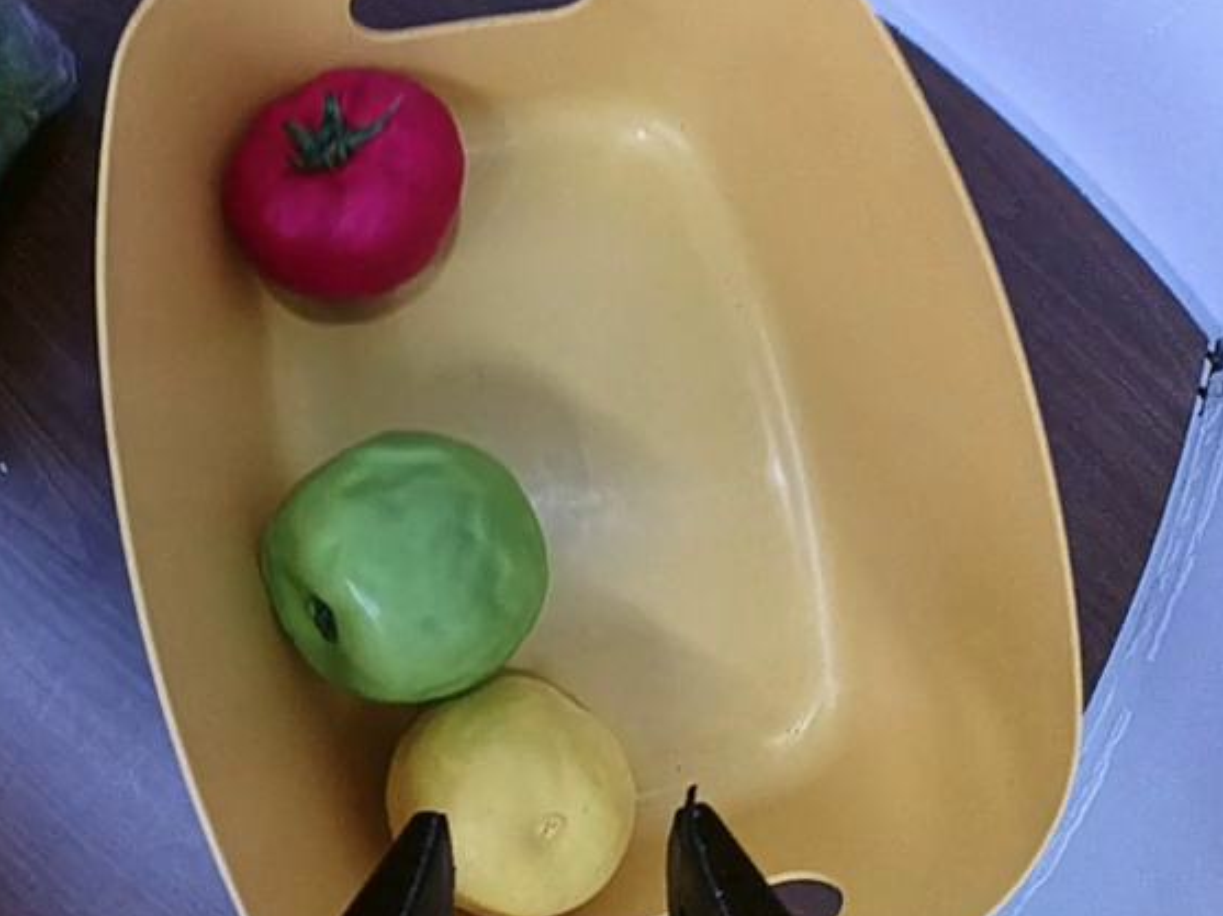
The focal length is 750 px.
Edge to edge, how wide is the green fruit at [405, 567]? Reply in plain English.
About 7.5 cm.
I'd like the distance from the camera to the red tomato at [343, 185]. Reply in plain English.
The red tomato at [343, 185] sits about 20.4 cm away.
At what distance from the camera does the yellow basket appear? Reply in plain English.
27.6 cm, roughly.
